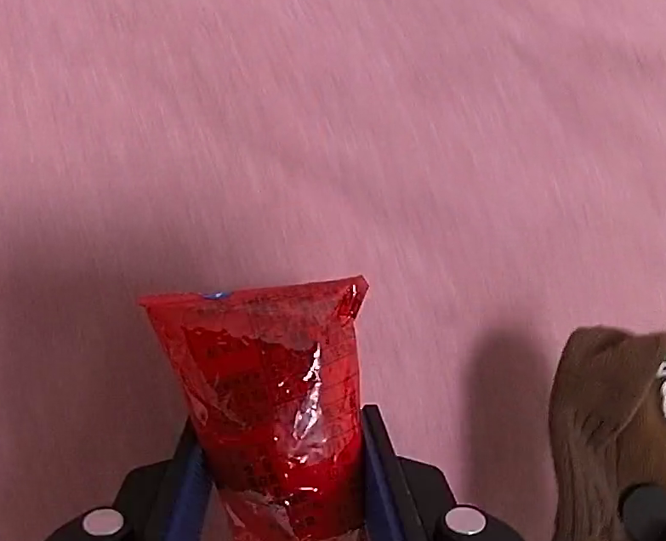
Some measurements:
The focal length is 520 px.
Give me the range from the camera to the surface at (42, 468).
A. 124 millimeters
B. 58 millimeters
A
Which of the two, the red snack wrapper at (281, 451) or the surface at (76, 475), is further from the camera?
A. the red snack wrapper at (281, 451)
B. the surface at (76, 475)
B
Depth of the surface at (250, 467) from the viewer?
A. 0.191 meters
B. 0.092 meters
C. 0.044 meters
B
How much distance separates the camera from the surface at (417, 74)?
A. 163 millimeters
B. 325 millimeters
A
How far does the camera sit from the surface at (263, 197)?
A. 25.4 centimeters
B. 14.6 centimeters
B
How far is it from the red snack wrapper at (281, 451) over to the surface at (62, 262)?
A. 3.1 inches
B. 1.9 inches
A
